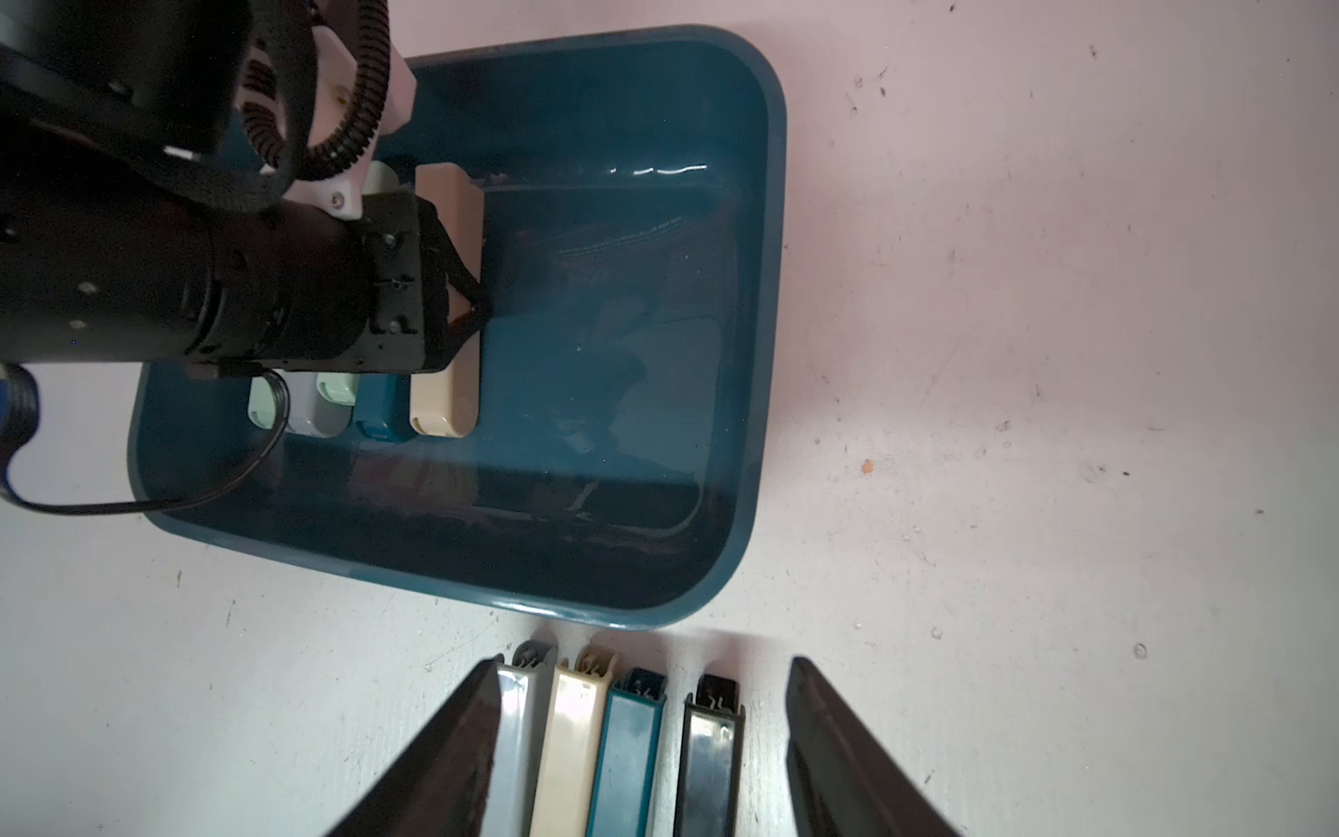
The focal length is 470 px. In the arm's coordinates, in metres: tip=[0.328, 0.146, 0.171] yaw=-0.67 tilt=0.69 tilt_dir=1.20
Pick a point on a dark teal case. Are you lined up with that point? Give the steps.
Dark teal case: at (372, 423)
Where the gripper would land if lowered vertically: (706, 606)
Gap right in the picture ≈ -0.199 m
Gap up in the picture ≈ 0.079 m
Picture right, in the arm's axes = (cos(yaw), sin(yaw)) = (cos(-0.67), sin(-0.67)) = (0.784, -0.621)
Picture up, in the arm's axes = (-sin(yaw), cos(yaw)) = (0.621, 0.784)
Move = gap right · picture right + gap up · picture up = -0.199 · (0.784, -0.621) + 0.079 · (0.621, 0.784) = (-0.107, 0.186) m
Goal = tip + move = (0.328, 0.146) + (-0.107, 0.186) = (0.221, 0.332) m
Distance to move = √((-0.107)² + 0.186²) = 0.215 m
Lined up (within 0.02 m)? 0.215 ≥ 0.02, so no
